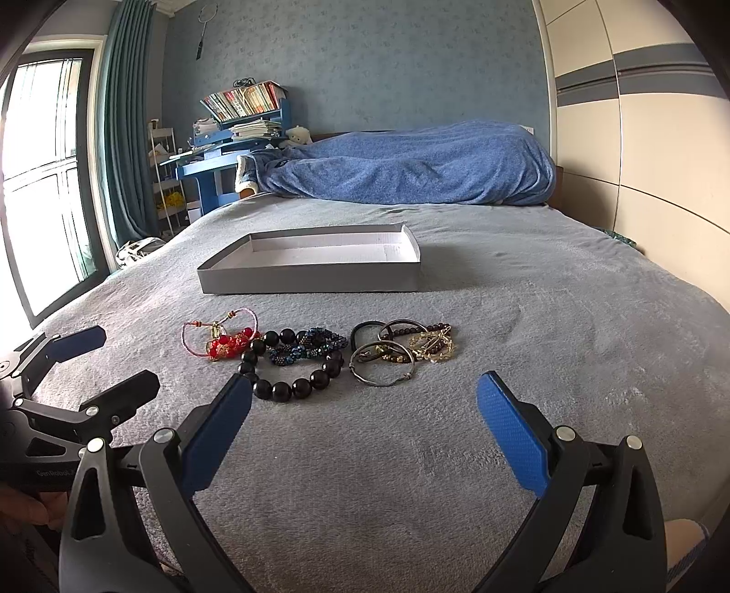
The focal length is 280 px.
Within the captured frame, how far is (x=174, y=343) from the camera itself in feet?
0.819

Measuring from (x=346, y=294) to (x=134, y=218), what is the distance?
214.9 cm

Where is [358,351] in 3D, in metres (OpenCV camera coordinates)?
(-0.002, 0.043, 0.229)

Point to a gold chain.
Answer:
[440, 346]

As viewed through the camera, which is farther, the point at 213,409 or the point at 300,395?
the point at 300,395

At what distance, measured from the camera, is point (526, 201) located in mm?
936

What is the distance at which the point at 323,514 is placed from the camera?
0.111 meters

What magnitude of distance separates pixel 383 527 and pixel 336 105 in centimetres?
211.4

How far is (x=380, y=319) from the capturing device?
0.283 m

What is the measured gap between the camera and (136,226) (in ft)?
4.923

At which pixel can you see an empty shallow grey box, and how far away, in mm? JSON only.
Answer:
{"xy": [310, 278], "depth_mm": 329}

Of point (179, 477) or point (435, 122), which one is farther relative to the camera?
point (435, 122)

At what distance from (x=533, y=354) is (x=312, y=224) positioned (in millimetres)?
610

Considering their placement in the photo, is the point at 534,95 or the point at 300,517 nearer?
the point at 300,517

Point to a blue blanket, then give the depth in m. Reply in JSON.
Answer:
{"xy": [410, 164], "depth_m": 1.056}

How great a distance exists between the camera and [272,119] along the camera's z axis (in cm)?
154.9

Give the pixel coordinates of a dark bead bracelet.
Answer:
[292, 370]

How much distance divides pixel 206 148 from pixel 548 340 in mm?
1957

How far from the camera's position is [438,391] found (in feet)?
0.613

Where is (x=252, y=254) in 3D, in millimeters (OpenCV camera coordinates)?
(-204, -83, 493)

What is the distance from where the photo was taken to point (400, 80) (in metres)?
1.478
